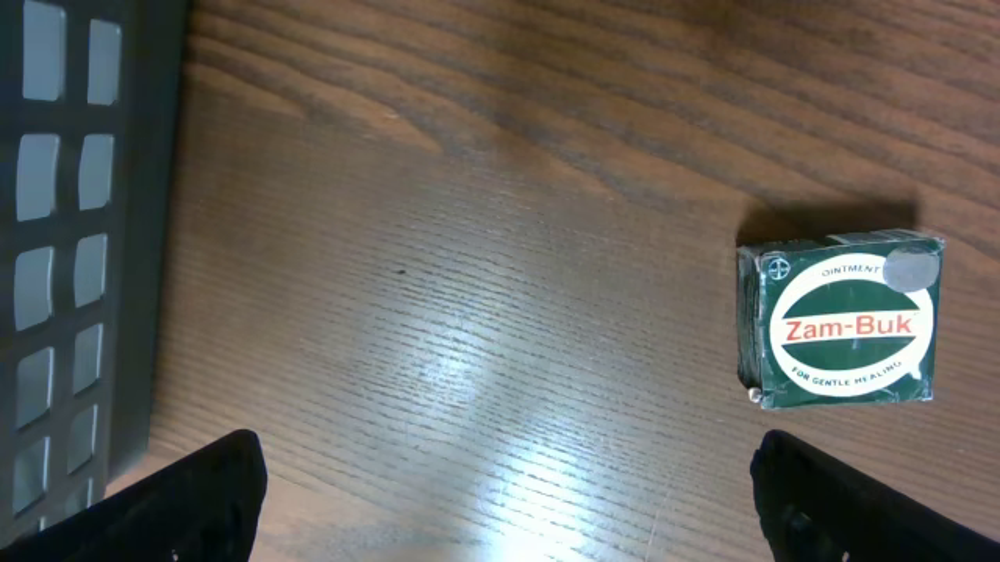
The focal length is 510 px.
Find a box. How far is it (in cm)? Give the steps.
Location: (838, 291)
Edges: (838, 236), (847, 402)
Span in pixels = sqrt((847 - 838)^2 + (402 - 236)^2) = 166 px
Physical span ≈ 6.3 cm
Depth = focal length * physical span / span in pixels = 510 * 6.3 / 166 = 19.4 cm
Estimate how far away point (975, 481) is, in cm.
21.7
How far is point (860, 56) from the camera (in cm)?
18.6
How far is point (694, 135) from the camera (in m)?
0.198
